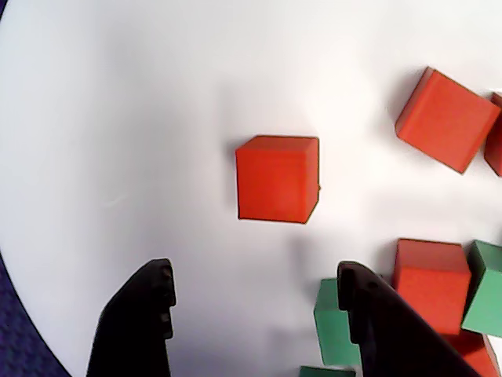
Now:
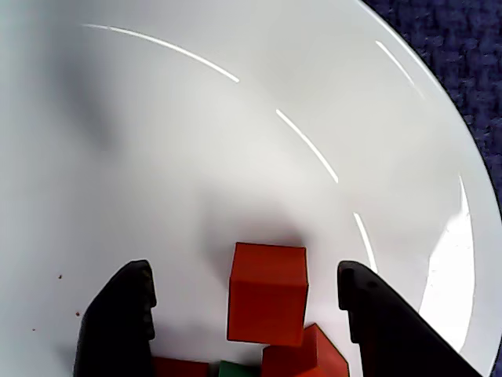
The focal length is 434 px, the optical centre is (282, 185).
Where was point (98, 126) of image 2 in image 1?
out of view
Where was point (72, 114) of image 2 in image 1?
out of view
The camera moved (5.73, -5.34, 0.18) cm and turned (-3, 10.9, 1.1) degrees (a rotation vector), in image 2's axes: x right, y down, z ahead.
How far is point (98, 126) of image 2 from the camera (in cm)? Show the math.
In image 1: out of view, so can't triangulate
Depth by eye: about 12.5 cm
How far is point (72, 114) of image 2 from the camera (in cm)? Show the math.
In image 1: out of view, so can't triangulate
Depth by eye: about 12.3 cm
